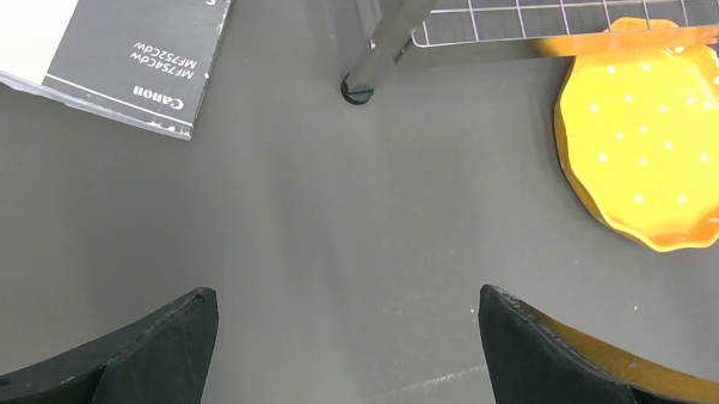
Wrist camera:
Input: Distance from the end of the fingers to the booklet, please.
Output: I'd put it at 0.249 m.
